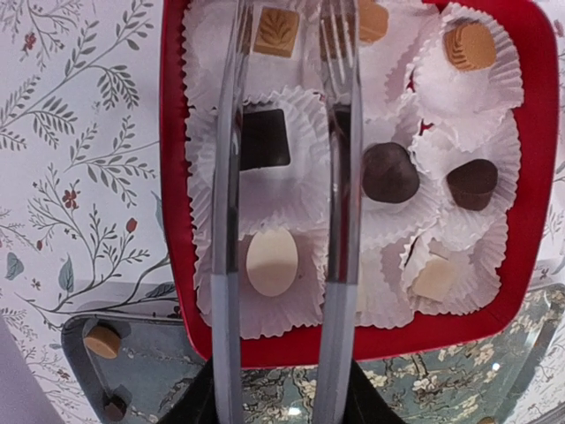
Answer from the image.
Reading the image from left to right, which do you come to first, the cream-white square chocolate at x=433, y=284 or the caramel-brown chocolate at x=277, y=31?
the caramel-brown chocolate
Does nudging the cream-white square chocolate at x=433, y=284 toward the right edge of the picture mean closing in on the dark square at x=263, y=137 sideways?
no
